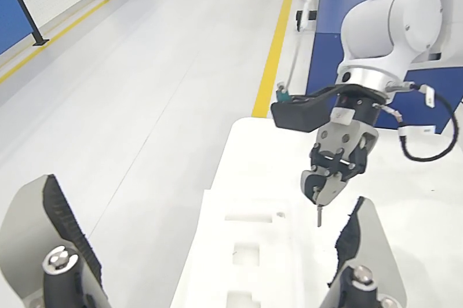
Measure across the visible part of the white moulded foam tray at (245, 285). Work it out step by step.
Real size ≈ 20.0 cm
Edge pixels: (190, 265), (302, 280)
Size in pixels = √((302 - 190)² + (280 - 265)²) = 113 px
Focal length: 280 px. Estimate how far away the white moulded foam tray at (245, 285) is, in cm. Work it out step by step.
Distance = focal length · real size / size in pixels = 280 · 20.0 / 113 = 49.6 cm
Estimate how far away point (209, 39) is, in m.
2.54
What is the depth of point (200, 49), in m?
2.44
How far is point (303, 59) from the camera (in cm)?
217.3
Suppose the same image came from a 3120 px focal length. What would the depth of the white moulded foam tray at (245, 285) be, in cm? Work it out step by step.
Distance = focal length · real size / size in pixels = 3120 · 20.0 / 113 = 552.2 cm
